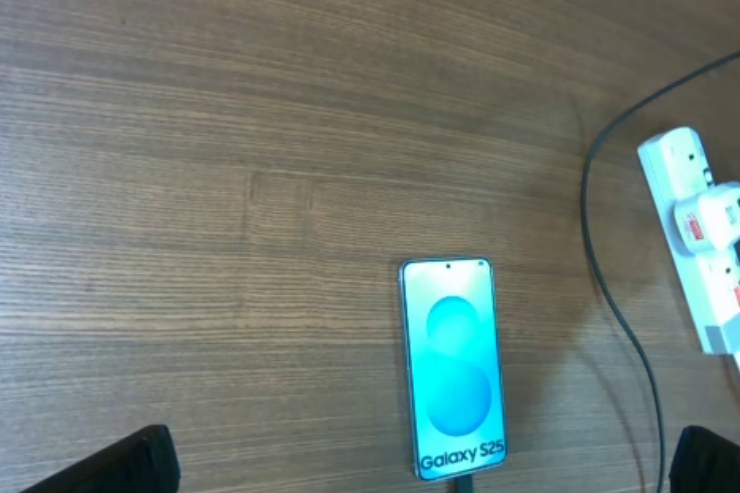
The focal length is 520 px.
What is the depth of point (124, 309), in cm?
27.5
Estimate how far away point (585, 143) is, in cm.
43.3
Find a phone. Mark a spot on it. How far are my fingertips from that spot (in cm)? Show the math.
Where the fingertips would meet: pixel (427, 451), depth: about 9.5 cm
Phone: pixel (449, 300), depth: about 35.4 cm
Ahead = object depth - fingertip depth = 35.4 - 9.5 = 25.9 cm
Right of the fingertips: about 1.2 cm
Down from the fingertips: about -1.3 cm
Distance = sqrt(ahead^2 + right^2 + down^2) = sqrt(25.9^2 + 1.2^2 + (-1.3)^2) = 26.0 cm
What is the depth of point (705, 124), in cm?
50.8
